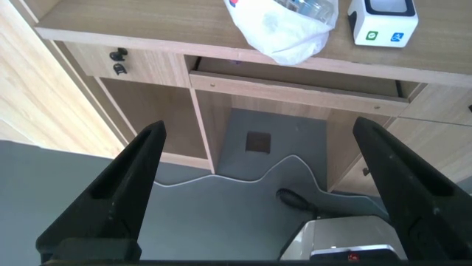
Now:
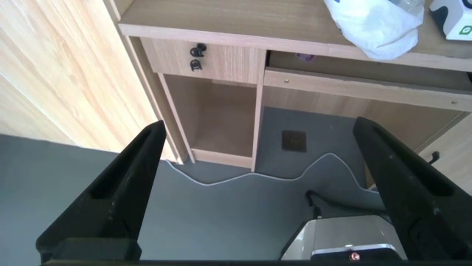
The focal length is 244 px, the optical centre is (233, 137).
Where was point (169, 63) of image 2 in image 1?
[98, 66]
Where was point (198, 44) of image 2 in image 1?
[119, 48]
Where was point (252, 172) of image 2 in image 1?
[213, 174]
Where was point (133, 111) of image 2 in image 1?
[78, 113]
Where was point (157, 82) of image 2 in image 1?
[96, 85]
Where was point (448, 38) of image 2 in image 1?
[356, 43]
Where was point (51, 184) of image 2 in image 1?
[12, 184]
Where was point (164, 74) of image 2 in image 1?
[100, 78]
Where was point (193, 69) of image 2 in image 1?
[118, 72]
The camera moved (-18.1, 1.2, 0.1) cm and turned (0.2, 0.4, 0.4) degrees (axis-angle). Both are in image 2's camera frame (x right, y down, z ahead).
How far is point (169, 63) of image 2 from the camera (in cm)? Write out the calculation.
In image 1: (98, 66)
Lens distortion: small
Corrected for the turn = (98, 66) rotated by (-0.2, -0.4, -0.4) degrees = (95, 68)
Disparity in x = 95 - 169 = -74 px
Pixels from centre = 95 - 233 = -138 px
Depth = (focal length * move right - pixels from centre * move ahead) / disparity = (244 * (-18.1) - (-138) * 0.1) / (-74) = (-4416.4 - (-13.8)) / (-74) = -4402.6 / (-74) = 59.5 cm
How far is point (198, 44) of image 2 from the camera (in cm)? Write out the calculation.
In image 1: (119, 48)
Lens distortion: small
Corrected for the turn = (119, 48) rotated by (-0.2, -0.4, -0.4) degrees = (116, 49)
Disparity in x = 116 - 198 = -82 px
Pixels from centre = 116 - 233 = -117 px
Depth = (focal length * move right - pixels from centre * move ahead) / disparity = (244 * (-18.1) - (-117) * 0.1) / (-82) = (-4416.4 - (-11.7)) / (-82) = -4404.7 / (-82) = 53.7 cm
